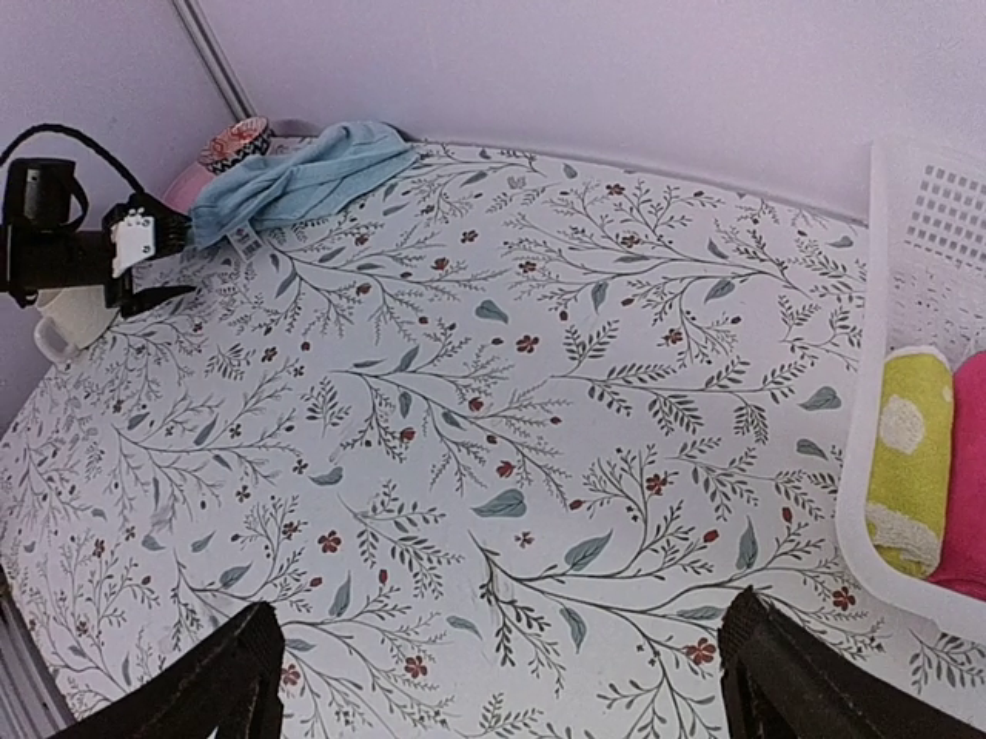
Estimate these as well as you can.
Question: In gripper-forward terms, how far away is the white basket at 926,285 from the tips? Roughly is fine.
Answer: Around 10 inches forward.

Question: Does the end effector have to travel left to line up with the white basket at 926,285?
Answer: Nope.

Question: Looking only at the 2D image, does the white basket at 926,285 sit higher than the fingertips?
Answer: Yep.

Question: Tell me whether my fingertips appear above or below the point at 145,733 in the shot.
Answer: The fingertips appear above the point at 145,733 in the shot.

